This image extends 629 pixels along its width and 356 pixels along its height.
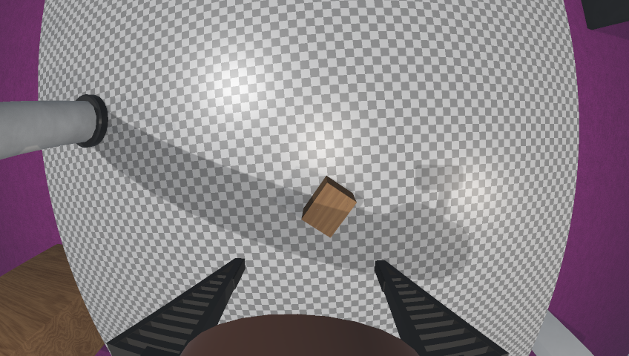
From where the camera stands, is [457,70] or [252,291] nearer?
[457,70]

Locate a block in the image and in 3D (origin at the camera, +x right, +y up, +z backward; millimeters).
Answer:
[328, 207], at (18, -36, -342)

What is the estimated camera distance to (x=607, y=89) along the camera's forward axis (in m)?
1.079

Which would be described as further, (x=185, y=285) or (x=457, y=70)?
(x=185, y=285)

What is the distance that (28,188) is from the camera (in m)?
1.293

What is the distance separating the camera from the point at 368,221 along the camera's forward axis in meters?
0.393

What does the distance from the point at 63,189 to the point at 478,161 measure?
0.736m

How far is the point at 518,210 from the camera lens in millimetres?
387

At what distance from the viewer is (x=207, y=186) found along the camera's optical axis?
388 mm

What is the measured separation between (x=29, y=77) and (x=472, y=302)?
2534mm

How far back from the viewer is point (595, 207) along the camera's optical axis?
1.237 meters

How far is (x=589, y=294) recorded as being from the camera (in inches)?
54.31

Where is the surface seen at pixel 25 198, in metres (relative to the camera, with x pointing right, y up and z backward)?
(-2.152, -0.152, -1.309)

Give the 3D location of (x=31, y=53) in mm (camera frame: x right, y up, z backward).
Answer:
(-1958, 860, -1104)

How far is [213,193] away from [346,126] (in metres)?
0.209

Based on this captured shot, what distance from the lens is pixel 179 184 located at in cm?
38.9

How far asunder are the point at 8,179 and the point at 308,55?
260.2 cm
